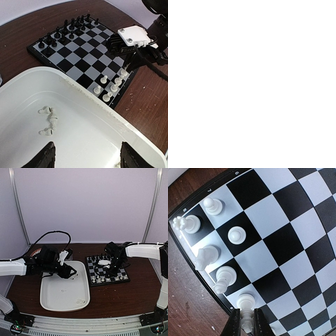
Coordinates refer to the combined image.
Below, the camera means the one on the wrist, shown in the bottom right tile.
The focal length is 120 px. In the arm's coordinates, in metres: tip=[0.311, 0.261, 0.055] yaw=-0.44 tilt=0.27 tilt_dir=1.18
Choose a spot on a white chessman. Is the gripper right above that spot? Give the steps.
White chessman: pixel (245, 302)
Going straight down, the gripper lands at: (246, 314)
Error right in the image: about -0.001 m
Error up in the image: about 0.003 m
Image right, in the arm's axes = (cos(yaw), sin(yaw)) = (cos(-0.44), sin(-0.44)) = (0.905, -0.426)
Image up, in the arm's axes = (-sin(yaw), cos(yaw)) = (0.426, 0.905)
Move = error right * image right + error up * image up = -0.001 * (0.905, -0.426) + 0.003 * (0.426, 0.905) = (0.000, 0.003) m
Goal = tip + move = (0.311, 0.261) + (0.000, 0.003) = (0.311, 0.264) m
Length of the move = sqrt(0.000^2 + 0.003^2) = 0.003 m
Lined up (within 0.02 m)? 0.003 < 0.02, so yes
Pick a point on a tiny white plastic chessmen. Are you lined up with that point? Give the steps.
Tiny white plastic chessmen: pixel (237, 234)
Going straight down, the gripper lands at: (246, 314)
Error right in the image: about -0.008 m
Error up in the image: about 0.066 m
Image right, in the arm's axes = (cos(yaw), sin(yaw)) = (cos(-0.44), sin(-0.44)) = (0.905, -0.426)
Image up, in the arm's axes = (-sin(yaw), cos(yaw)) = (0.426, 0.905)
Move = error right * image right + error up * image up = -0.008 * (0.905, -0.426) + 0.066 * (0.426, 0.905) = (0.021, 0.063) m
Goal = tip + move = (0.311, 0.261) + (0.021, 0.063) = (0.332, 0.324) m
Length of the move = sqrt(0.021^2 + 0.063^2) = 0.066 m
Lined up (within 0.02 m)? 0.066 >= 0.02, so no
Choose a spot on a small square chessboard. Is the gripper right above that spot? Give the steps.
Small square chessboard: pixel (285, 238)
Going straight down, the gripper lands at: (246, 314)
Error right in the image: about 0.037 m
Error up in the image: about 0.063 m
Image right, in the arm's axes = (cos(yaw), sin(yaw)) = (cos(-0.44), sin(-0.44)) = (0.905, -0.426)
Image up, in the arm's axes = (-sin(yaw), cos(yaw)) = (0.426, 0.905)
Move = error right * image right + error up * image up = 0.037 * (0.905, -0.426) + 0.063 * (0.426, 0.905) = (0.060, 0.041) m
Goal = tip + move = (0.311, 0.261) + (0.060, 0.041) = (0.371, 0.302) m
Length of the move = sqrt(0.060^2 + 0.041^2) = 0.073 m
Lined up (within 0.02 m)? 0.073 >= 0.02, so no
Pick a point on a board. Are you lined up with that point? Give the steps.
Board: pixel (295, 238)
Going straight down, the gripper lands at: (246, 314)
Error right in the image: about 0.048 m
Error up in the image: about 0.063 m
Image right, in the arm's axes = (cos(yaw), sin(yaw)) = (cos(-0.44), sin(-0.44)) = (0.905, -0.426)
Image up, in the arm's axes = (-sin(yaw), cos(yaw)) = (0.426, 0.905)
Move = error right * image right + error up * image up = 0.048 * (0.905, -0.426) + 0.063 * (0.426, 0.905) = (0.070, 0.037) m
Goal = tip + move = (0.311, 0.261) + (0.070, 0.037) = (0.381, 0.298) m
Length of the move = sqrt(0.070^2 + 0.037^2) = 0.079 m
Lined up (within 0.02 m)? 0.079 >= 0.02, so no
